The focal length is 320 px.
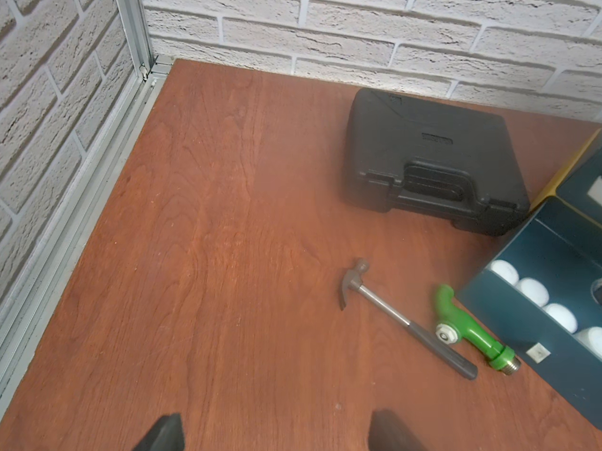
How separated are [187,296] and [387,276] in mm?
245

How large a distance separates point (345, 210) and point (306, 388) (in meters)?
0.23

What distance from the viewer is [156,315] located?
341 mm

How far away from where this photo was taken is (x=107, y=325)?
32.8 cm

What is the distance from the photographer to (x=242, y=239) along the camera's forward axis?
0.41 meters

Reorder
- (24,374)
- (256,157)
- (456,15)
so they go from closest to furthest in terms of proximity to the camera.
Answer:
1. (24,374)
2. (256,157)
3. (456,15)

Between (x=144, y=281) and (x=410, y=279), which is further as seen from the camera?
(x=410, y=279)

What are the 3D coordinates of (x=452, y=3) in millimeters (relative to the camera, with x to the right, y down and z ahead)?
(249, -346, 569)

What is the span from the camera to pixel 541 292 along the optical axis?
0.39m

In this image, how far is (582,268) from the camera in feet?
1.47

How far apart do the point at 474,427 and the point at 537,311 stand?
0.421 ft

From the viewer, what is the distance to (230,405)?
30.5 cm

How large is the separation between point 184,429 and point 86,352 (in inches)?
5.02

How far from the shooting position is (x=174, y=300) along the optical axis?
0.35 m

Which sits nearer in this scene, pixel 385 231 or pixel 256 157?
pixel 385 231

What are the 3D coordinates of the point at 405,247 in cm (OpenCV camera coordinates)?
(13.7, 2.9, 43.7)

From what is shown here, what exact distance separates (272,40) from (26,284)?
0.55 meters

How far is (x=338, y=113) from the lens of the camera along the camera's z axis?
57.6cm

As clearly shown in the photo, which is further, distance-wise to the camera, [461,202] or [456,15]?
[456,15]

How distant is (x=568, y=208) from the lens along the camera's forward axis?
432 millimetres

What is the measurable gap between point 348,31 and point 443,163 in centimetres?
31.8

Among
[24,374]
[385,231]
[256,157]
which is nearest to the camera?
[24,374]

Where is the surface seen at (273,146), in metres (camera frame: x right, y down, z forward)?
(-0.046, -0.116, 0.512)
